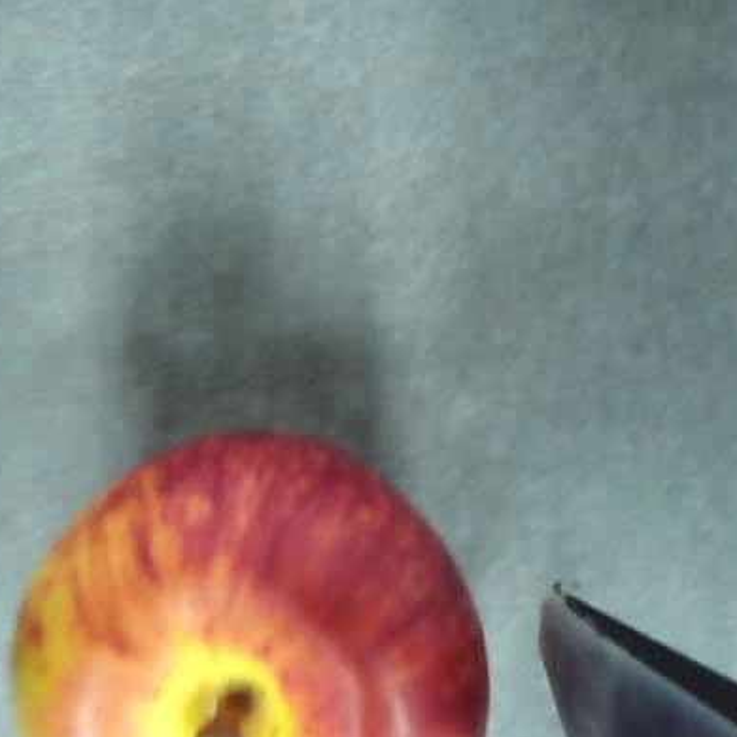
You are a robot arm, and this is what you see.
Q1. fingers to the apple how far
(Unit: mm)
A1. The apple lies roughly 20 mm from the fingertips.

